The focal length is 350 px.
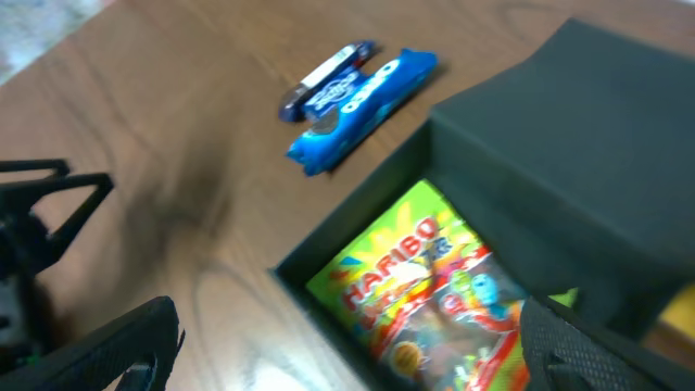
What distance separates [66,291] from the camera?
1.322ft

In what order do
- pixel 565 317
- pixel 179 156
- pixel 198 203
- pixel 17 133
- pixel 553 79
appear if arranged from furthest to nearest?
pixel 17 133 → pixel 179 156 → pixel 198 203 → pixel 553 79 → pixel 565 317

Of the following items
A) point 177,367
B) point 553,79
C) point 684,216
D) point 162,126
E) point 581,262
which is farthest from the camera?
point 162,126

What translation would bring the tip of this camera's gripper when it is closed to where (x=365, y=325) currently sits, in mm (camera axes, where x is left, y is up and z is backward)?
(-18, -73, -195)

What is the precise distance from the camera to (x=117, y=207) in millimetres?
438

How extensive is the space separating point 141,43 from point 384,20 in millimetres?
408

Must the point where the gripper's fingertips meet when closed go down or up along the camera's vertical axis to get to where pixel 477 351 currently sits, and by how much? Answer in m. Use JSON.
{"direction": "down", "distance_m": 0.079}

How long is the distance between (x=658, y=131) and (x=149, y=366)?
40.5 centimetres

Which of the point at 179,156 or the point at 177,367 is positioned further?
the point at 179,156

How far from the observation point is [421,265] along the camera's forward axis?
0.30m

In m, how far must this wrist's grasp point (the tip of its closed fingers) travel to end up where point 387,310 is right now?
0.21

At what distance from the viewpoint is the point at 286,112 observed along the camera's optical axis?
1.345ft

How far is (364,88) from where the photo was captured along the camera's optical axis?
37.2 cm

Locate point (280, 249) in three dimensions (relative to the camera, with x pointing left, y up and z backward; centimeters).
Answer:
(6.5, -5.7, -36.1)

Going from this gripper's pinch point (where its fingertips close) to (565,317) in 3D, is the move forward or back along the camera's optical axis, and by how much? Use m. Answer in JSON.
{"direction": "back", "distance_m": 0.019}

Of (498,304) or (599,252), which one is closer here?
(599,252)

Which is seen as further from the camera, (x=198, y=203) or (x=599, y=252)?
(x=198, y=203)

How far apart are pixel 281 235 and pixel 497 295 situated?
8.28 inches

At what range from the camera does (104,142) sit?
497 millimetres

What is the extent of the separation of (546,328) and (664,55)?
42.0 cm

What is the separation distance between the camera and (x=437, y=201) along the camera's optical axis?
1.057 ft

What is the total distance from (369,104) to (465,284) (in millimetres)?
199

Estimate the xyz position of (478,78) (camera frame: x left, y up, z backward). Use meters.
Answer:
(-0.150, 0.129, -0.393)

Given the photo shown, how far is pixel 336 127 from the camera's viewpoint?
35.9 cm

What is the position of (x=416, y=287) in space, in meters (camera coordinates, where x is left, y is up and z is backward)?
(-0.059, -0.076, -0.288)

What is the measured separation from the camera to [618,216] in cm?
22.8

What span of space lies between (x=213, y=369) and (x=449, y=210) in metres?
0.26
